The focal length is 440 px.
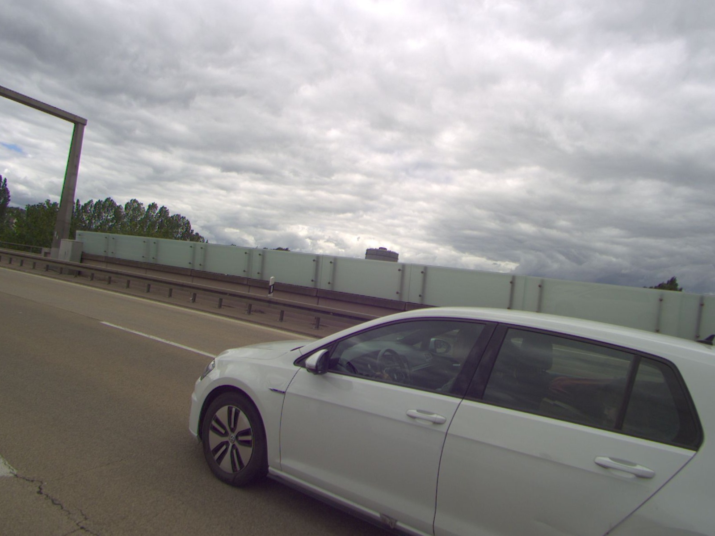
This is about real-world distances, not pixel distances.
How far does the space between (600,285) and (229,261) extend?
38.3 ft

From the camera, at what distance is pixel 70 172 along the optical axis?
22.4 meters

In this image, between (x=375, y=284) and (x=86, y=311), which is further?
(x=375, y=284)

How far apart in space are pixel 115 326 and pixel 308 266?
240 inches

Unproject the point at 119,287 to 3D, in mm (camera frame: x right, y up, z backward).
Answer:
(-9387, -751, -17767)

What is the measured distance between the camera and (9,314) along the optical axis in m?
8.69

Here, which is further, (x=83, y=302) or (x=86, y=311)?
(x=83, y=302)

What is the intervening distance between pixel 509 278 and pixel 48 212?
29236 mm

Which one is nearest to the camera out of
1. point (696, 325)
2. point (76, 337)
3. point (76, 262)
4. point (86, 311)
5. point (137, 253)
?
point (76, 337)

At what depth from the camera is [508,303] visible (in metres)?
10.4

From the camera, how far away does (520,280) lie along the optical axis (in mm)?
10204

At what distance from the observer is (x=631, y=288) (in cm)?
892

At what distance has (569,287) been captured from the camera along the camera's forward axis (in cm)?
958

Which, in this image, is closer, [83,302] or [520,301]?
[520,301]

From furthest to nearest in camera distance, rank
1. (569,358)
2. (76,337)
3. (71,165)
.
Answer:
(71,165) > (76,337) > (569,358)

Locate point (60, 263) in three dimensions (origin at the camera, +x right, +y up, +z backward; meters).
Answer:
(-12.93, 0.16, -19.71)

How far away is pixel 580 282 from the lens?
9.45 metres

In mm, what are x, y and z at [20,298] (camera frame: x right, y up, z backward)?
(-8303, -731, -11188)

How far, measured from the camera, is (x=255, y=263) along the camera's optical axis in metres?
15.1

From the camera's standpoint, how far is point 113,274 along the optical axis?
17.3 metres

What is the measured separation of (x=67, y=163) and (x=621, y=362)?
26.4m

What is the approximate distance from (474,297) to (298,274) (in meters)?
5.75

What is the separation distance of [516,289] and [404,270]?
3.00 metres
